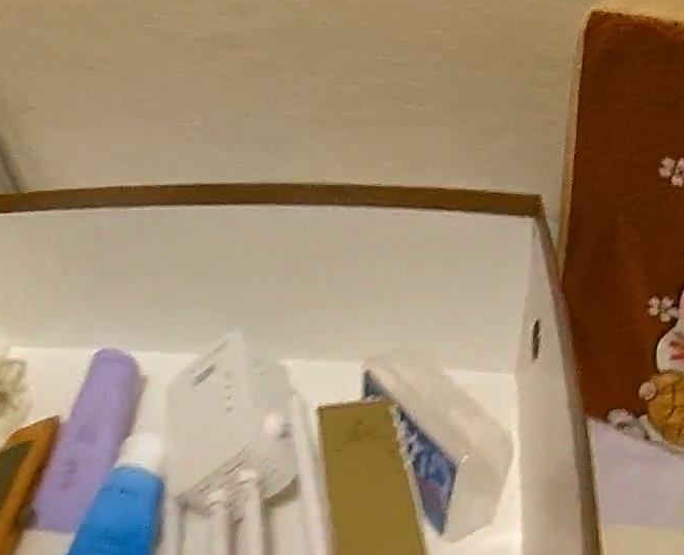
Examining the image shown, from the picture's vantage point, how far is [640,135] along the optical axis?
0.336 meters

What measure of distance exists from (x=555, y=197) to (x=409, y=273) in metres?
0.231

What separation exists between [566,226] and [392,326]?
0.387ft

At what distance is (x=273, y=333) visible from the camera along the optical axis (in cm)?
45.1

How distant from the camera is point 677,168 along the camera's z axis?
1.091 feet

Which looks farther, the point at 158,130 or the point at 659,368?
the point at 158,130

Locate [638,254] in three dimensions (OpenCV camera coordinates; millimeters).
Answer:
(146, -17, 363)

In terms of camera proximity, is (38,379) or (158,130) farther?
(158,130)

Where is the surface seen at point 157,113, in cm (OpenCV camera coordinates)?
(-14.3, -13.7, 61.1)

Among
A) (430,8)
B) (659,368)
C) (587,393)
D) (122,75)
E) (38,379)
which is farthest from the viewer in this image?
(122,75)

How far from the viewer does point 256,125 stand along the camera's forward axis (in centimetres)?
60.7

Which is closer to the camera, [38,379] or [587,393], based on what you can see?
[587,393]

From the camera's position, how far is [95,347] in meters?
0.474

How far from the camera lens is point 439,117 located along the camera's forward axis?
58.1cm

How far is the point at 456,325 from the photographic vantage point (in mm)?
432

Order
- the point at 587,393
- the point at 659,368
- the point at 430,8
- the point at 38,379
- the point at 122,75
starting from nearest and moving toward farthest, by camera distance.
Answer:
the point at 659,368
the point at 587,393
the point at 38,379
the point at 430,8
the point at 122,75

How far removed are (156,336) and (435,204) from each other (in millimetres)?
189

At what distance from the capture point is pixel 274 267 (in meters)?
0.426

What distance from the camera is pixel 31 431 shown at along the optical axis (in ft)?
1.305

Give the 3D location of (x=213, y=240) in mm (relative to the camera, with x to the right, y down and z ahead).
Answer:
(-69, -21, 420)

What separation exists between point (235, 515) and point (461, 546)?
0.109 metres

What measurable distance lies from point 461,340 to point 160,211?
18.1cm

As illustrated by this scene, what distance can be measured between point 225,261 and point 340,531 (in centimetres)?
18.7
